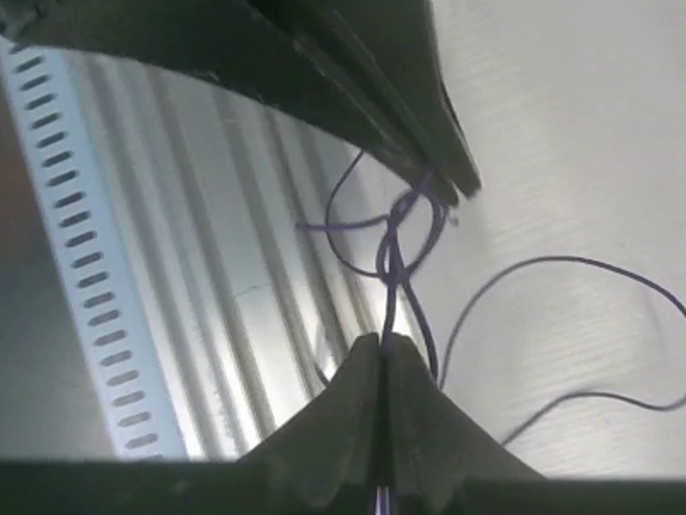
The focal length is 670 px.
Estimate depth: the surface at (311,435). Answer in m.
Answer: 0.089m
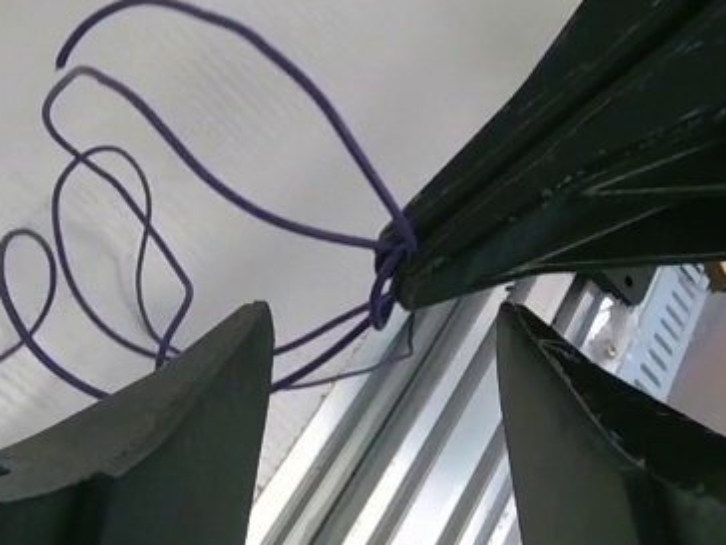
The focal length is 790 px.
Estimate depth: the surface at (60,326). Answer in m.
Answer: 0.281m
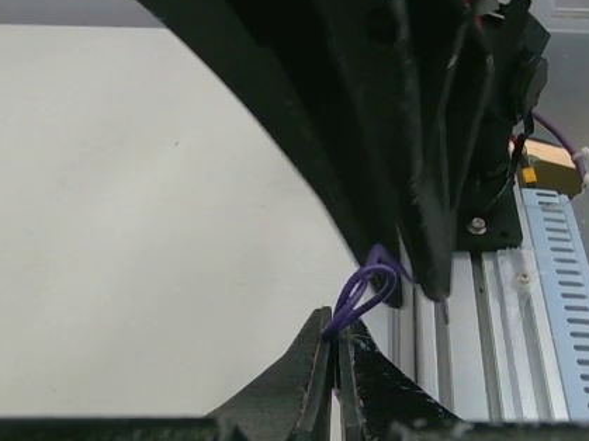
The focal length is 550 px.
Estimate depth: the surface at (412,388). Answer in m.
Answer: 0.088m
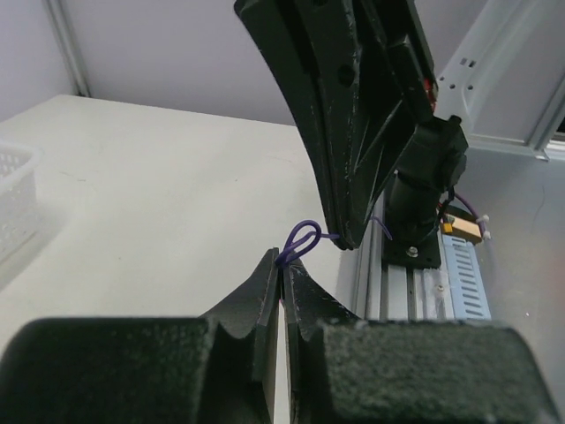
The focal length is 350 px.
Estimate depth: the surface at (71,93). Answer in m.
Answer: 0.827m
